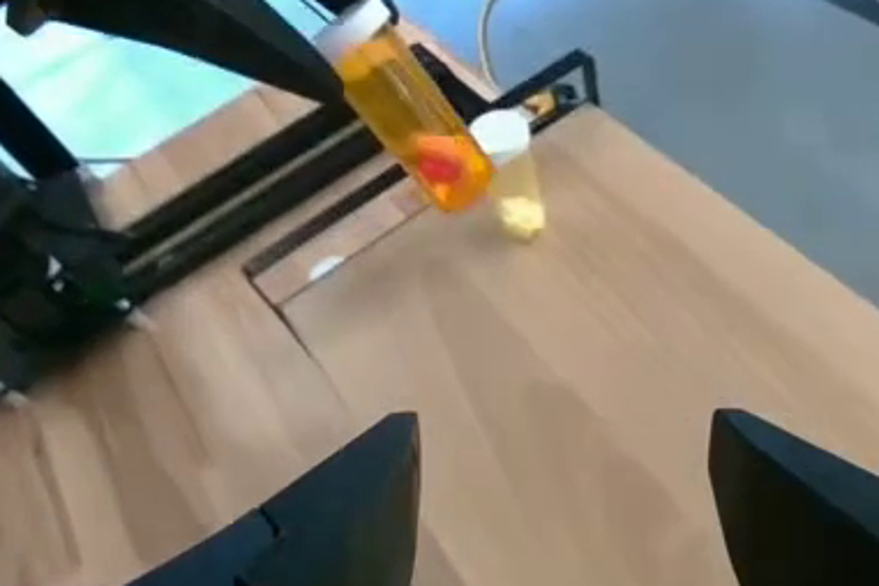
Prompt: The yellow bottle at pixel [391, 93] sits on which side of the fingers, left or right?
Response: Should be left.

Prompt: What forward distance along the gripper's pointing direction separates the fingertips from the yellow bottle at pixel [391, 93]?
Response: 0.102 m in the pointing direction.

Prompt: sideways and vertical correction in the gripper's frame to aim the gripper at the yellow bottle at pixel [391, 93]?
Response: It's 0.040 m to the left and 0.041 m up in the gripper's frame.

